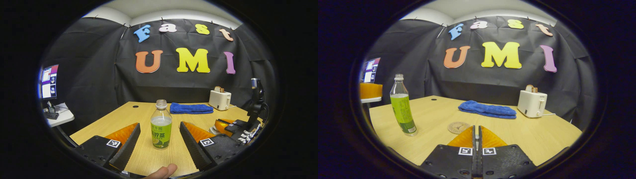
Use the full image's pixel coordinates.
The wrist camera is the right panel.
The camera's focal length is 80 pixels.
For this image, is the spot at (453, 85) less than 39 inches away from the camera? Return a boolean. true
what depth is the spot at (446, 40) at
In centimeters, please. roughly 84.3 centimeters
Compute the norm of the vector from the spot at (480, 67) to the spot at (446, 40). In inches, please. roughly 30.2 inches
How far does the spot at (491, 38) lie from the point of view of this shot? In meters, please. roughly 0.641 meters
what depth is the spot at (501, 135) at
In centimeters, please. roughly 24.0 centimeters
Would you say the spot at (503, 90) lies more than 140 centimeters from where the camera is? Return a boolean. false
